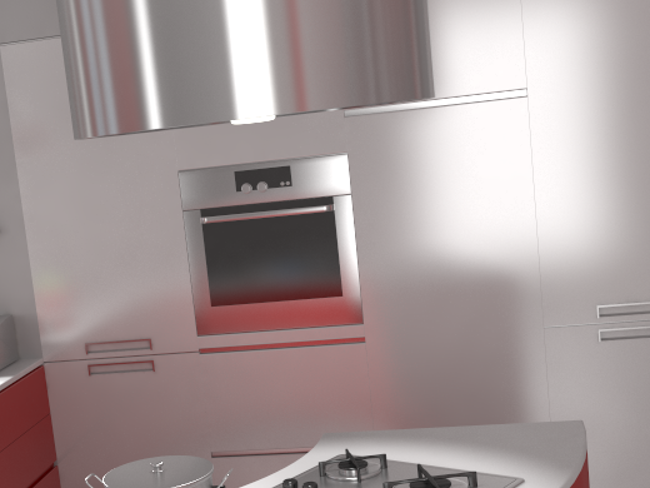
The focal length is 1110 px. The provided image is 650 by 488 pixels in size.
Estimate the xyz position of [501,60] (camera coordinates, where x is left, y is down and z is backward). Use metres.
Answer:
(-0.57, -0.60, -3.74)

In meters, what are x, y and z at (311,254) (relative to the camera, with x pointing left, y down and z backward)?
(0.05, 0.04, -3.89)

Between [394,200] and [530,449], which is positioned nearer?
[530,449]

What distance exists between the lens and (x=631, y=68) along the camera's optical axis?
3.71 metres

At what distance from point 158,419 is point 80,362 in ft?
1.18

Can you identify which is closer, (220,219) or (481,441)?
(481,441)

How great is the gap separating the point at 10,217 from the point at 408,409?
1596 millimetres

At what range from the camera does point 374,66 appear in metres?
1.75

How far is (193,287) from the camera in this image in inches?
155

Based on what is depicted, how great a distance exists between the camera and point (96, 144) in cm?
392

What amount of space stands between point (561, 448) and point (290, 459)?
170cm

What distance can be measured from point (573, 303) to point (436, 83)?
2.84 feet

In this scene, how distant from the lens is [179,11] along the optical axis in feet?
5.50

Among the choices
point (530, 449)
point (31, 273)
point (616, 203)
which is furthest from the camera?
point (31, 273)

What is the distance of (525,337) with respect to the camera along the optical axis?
12.6 feet

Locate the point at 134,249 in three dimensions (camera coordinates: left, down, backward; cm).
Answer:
(69, 2, -395)

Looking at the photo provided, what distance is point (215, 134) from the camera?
3871 mm

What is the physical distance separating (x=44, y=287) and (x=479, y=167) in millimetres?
1608

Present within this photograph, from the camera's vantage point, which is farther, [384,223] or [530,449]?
[384,223]

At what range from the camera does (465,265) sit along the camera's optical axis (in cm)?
384

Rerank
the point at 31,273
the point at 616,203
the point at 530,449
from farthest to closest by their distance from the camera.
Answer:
the point at 31,273 > the point at 616,203 > the point at 530,449

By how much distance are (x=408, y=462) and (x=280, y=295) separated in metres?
1.56

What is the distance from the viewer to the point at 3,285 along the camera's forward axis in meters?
4.02
